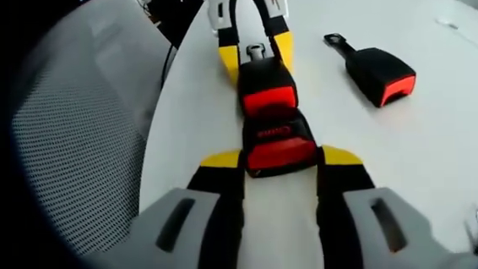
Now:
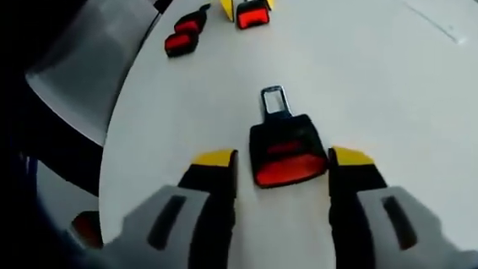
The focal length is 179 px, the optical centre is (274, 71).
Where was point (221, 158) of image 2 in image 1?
on the gripper
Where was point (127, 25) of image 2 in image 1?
[126, 68]
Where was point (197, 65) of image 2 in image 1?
hidden
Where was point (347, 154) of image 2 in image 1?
on the gripper
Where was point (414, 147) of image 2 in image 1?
out of view
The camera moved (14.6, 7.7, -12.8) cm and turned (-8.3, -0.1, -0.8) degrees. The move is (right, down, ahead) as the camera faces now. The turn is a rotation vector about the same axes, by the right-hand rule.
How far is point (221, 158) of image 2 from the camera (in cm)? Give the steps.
Same point in image 1: it moves with the camera, so can't triangulate
Estimated depth ≈ 9.2 cm
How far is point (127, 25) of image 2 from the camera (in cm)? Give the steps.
Same point in image 1: (126, 68)
Lens distortion: too large to triangulate
Estimated depth ≈ 31.5 cm
